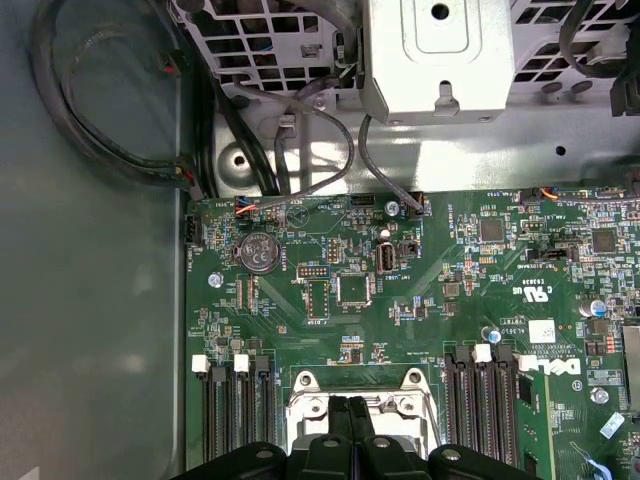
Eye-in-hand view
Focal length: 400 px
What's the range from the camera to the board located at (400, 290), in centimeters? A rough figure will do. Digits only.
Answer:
21
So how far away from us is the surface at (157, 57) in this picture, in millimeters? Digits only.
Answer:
165
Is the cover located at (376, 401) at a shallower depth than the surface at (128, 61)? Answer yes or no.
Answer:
no
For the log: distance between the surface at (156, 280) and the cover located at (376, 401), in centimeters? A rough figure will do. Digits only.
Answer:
12
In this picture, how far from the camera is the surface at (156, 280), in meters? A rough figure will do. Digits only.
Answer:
0.18
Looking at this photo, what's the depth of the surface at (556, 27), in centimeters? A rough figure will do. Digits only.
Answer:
17
